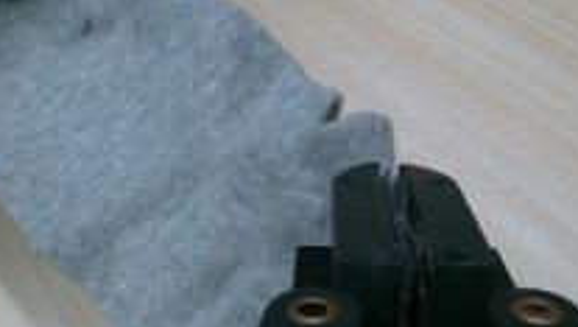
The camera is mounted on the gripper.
Operator: Judge whether the spot at pixel <174, 121> lies more than 9 cm away from the camera.
Robot: Yes.
Operator: Please determine how far apart the spot at pixel <283, 258> and the spot at pixel <87, 211> are.
Robot: 5.2 cm.
Operator: Which one is farther, camera-wise: the spot at pixel <283, 258> or the spot at pixel <87, 211>?
Robot: The spot at pixel <87, 211>.
Operator: Which has the lower depth value, the spot at pixel <252, 82> or the spot at pixel <431, 4>?
Robot: The spot at pixel <252, 82>.
